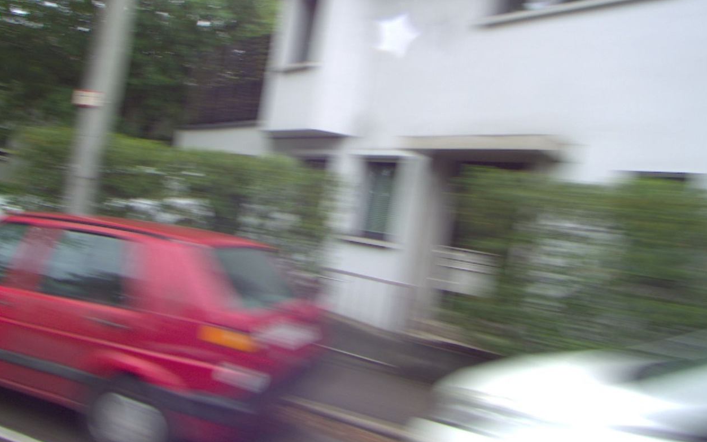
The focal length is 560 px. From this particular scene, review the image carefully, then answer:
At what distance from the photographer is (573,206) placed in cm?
531

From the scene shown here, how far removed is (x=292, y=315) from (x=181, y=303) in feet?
2.72

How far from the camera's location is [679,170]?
6573mm

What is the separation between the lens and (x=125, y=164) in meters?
6.99

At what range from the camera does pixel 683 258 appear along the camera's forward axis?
5.93m

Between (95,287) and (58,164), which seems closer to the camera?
(95,287)

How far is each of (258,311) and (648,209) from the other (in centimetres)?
374

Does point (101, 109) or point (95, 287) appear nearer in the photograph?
point (95, 287)

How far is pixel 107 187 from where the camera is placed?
7.09m

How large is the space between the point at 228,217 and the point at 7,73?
1245 cm

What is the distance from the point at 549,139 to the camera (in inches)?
273

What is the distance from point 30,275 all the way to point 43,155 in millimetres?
4850

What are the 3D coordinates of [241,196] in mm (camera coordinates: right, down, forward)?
(-1339, -281, 6532)

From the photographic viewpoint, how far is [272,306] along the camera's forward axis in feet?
11.5

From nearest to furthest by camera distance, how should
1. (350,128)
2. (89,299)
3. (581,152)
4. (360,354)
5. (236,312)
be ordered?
(236,312)
(89,299)
(360,354)
(581,152)
(350,128)

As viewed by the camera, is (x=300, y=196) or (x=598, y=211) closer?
(x=598, y=211)

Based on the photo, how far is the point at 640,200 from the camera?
5.09 metres

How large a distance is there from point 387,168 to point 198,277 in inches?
277

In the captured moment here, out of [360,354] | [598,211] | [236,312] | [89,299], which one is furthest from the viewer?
[360,354]

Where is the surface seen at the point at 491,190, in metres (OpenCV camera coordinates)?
(1.36, -0.29, 5.73)

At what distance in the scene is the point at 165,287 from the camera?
125 inches

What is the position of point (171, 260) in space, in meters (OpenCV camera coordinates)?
(-1.10, 0.23, 3.26)

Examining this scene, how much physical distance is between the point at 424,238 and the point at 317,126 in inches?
114
